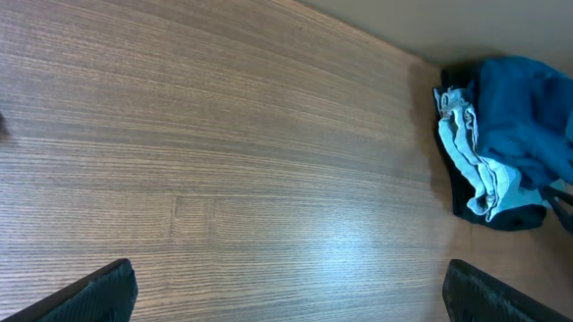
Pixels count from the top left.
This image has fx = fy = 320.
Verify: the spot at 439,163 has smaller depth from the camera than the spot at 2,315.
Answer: No.
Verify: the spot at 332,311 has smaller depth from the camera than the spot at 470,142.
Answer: Yes.
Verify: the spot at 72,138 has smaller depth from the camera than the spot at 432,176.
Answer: Yes.
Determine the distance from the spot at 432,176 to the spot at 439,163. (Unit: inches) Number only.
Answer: 1.3
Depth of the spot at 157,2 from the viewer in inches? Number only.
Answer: 13.1
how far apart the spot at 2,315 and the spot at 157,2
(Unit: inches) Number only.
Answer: 11.8
